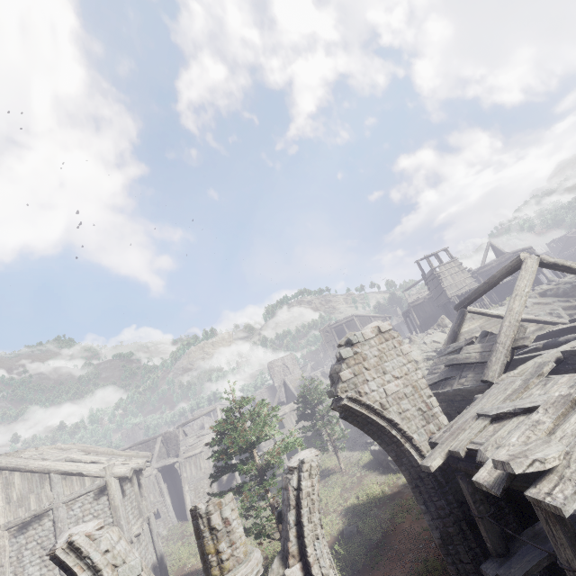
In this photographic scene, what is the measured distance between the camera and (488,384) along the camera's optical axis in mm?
8328

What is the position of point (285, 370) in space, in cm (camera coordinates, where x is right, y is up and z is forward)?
(-52, -1887, 6600)

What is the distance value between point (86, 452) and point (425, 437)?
21.0 meters

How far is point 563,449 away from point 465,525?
16.8 ft

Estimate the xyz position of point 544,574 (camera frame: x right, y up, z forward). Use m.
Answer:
(6.86, -7.66, 7.69)

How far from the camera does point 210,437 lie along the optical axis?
104 ft

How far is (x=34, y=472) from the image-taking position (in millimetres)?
14461

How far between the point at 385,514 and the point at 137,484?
1412 cm

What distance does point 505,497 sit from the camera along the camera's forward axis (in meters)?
8.38

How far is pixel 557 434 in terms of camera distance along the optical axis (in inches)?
186

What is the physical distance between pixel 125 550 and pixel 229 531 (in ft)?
6.70

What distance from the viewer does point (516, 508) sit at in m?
8.70

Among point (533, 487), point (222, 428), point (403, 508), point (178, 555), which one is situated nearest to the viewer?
point (533, 487)

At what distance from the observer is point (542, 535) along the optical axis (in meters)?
6.57

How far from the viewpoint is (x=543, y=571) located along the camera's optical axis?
770 cm

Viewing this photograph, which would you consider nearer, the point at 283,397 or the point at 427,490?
the point at 427,490

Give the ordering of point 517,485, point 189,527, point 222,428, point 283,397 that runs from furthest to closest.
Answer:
1. point 283,397
2. point 189,527
3. point 222,428
4. point 517,485

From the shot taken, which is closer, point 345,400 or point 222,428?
point 345,400

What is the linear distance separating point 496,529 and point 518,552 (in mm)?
473

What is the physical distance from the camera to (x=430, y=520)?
7.79 m

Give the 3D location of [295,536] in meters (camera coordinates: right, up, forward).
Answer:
(0.17, -5.65, 6.54)

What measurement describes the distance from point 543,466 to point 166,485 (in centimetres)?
3563

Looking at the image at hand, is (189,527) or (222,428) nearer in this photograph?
(222,428)
